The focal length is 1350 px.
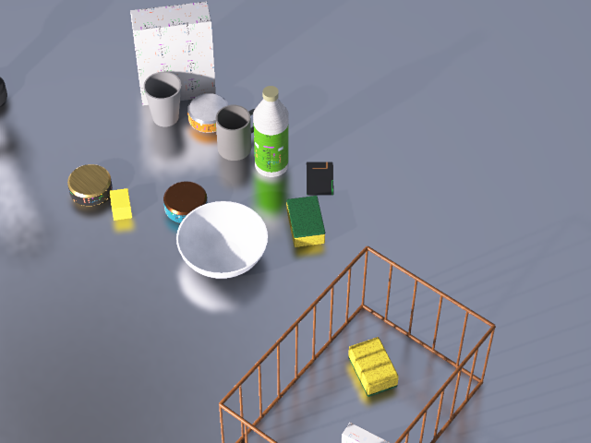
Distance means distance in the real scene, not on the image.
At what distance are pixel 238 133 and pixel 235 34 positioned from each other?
1.202 feet

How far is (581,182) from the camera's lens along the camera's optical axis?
8.859 ft

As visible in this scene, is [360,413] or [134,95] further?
[134,95]

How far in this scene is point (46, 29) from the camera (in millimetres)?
2957

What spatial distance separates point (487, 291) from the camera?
2.539m

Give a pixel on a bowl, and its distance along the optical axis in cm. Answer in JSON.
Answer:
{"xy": [222, 239], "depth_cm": 260.5}

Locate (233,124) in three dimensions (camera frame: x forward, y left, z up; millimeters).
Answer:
(2741, 126, 198)

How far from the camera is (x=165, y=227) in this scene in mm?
2627

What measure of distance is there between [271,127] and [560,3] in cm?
82.6

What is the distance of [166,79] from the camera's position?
2759 millimetres

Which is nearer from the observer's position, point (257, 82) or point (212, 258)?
point (212, 258)

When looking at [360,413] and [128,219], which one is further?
[128,219]

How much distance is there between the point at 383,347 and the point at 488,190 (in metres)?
0.451

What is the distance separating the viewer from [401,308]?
2514 mm

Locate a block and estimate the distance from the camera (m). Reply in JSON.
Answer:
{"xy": [120, 204], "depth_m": 2.616}

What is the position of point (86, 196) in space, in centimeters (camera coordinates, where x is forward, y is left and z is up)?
(263.1, 40.7, 4.9)

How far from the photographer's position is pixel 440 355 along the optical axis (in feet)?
8.021

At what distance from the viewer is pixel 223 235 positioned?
8.558 ft

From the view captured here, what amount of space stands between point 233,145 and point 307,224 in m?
0.240
